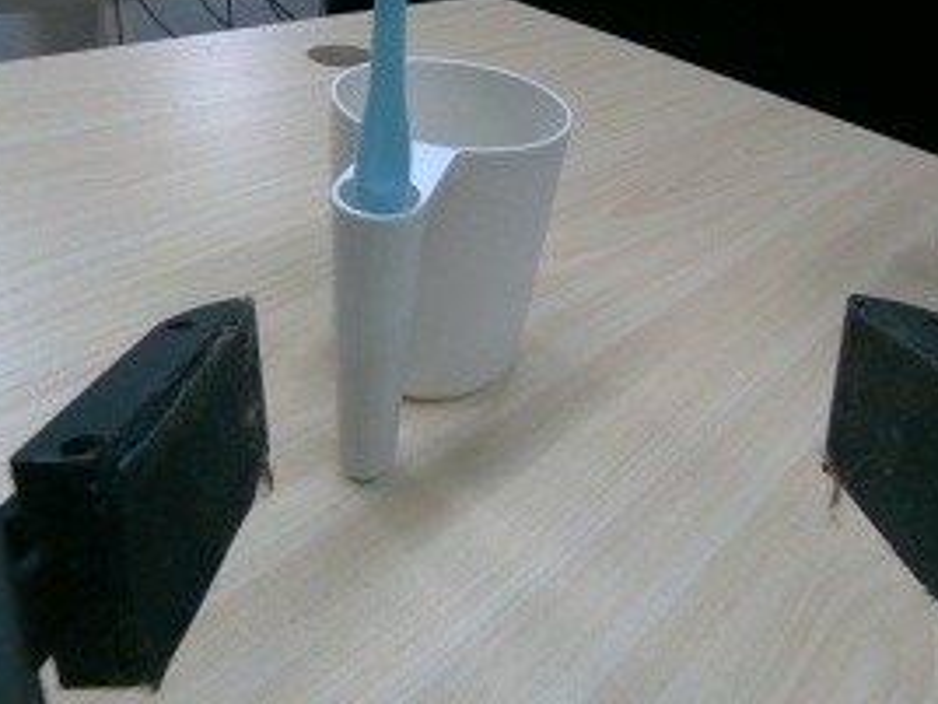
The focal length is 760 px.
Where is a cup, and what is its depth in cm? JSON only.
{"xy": [481, 222], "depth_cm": 22.2}
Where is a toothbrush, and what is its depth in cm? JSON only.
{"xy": [379, 169], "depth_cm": 16.6}
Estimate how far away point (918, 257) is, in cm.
40.1
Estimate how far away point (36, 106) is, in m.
0.420
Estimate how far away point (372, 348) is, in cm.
19.6
